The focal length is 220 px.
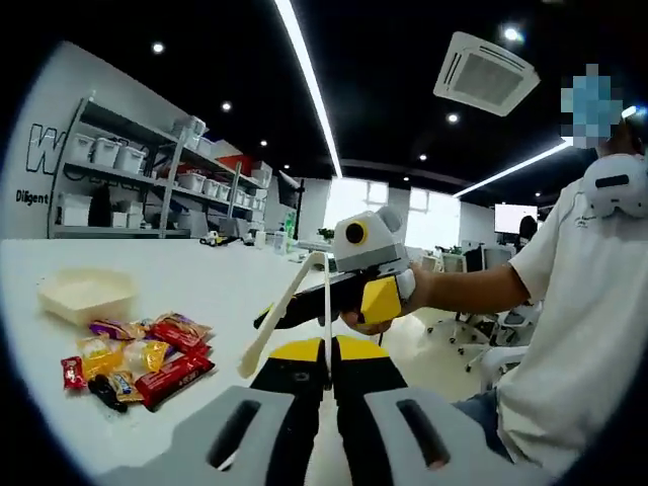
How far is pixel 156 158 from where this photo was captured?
209.4 cm

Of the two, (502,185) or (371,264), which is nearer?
(371,264)

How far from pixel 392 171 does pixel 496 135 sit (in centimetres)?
288.7

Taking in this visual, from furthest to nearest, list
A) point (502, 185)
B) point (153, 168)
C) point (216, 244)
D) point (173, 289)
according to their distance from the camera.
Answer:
point (502, 185) > point (153, 168) > point (216, 244) > point (173, 289)

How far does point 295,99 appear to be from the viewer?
2.733m

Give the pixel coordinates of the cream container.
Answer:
(87, 294)

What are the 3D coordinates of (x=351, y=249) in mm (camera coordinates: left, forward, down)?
(-27, 244, 8)

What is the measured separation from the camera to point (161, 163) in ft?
7.215

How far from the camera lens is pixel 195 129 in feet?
7.204

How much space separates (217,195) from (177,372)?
3370 mm

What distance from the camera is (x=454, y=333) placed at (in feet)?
6.452

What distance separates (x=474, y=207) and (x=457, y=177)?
1.162 metres

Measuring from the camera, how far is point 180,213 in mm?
2370

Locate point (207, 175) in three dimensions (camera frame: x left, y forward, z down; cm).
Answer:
(213.1, 319.8, -117.8)

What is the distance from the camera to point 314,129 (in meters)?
3.698

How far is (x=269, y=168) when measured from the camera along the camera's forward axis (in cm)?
502.2

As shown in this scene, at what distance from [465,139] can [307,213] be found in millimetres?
4272

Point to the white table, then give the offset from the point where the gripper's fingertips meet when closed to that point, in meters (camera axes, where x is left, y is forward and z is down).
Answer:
(212,289), offset (0.264, 0.308, 0.056)

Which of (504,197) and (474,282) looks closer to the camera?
(474,282)
